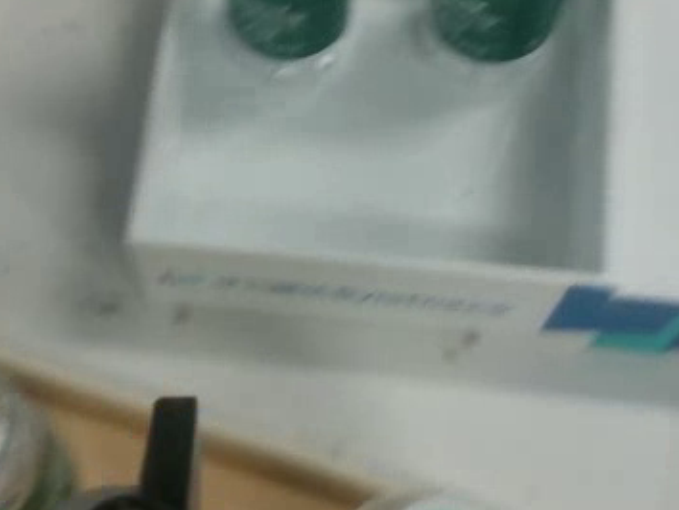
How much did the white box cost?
I can't tell the price of the box from the photo.
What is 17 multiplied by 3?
17 multiplied by 3 is 51.
Check whether the distance from the camera to pixel [662, 37] exceeds 100 cm.
no
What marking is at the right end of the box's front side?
Blue and teal angular shapes.
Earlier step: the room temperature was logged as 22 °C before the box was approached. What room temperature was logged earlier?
The room temperature was logged as 22 °C.
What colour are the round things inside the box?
Dark green.
